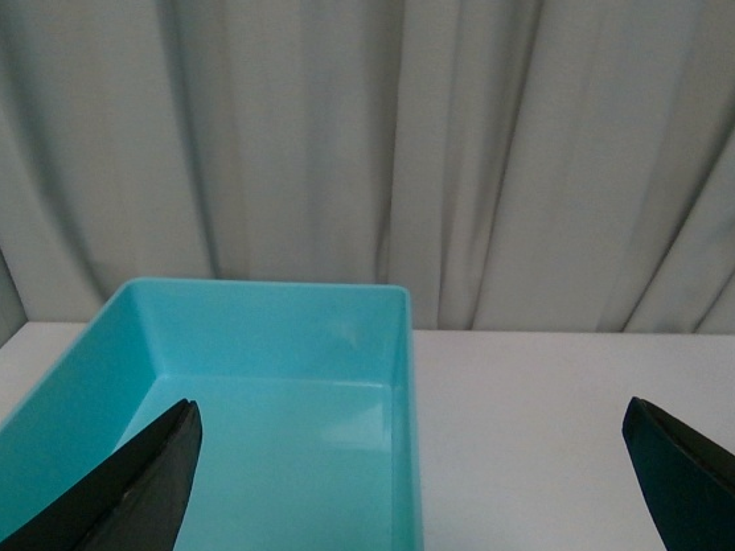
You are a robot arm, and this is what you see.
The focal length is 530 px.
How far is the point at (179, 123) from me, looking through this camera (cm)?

43.0

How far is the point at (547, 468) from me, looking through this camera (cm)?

40.3

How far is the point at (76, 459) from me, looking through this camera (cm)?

35.4

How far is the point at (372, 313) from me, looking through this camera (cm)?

44.4

